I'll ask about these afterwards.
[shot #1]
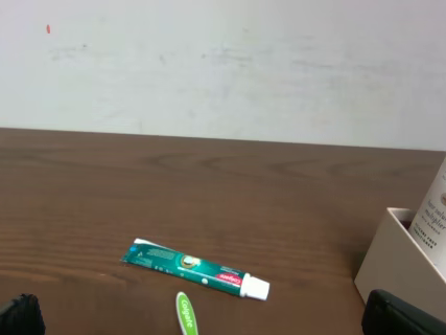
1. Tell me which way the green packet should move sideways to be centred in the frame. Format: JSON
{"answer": "right"}
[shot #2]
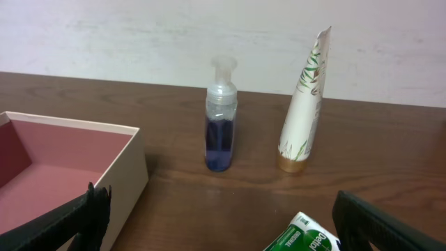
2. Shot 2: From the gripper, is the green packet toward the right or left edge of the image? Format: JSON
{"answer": "right"}
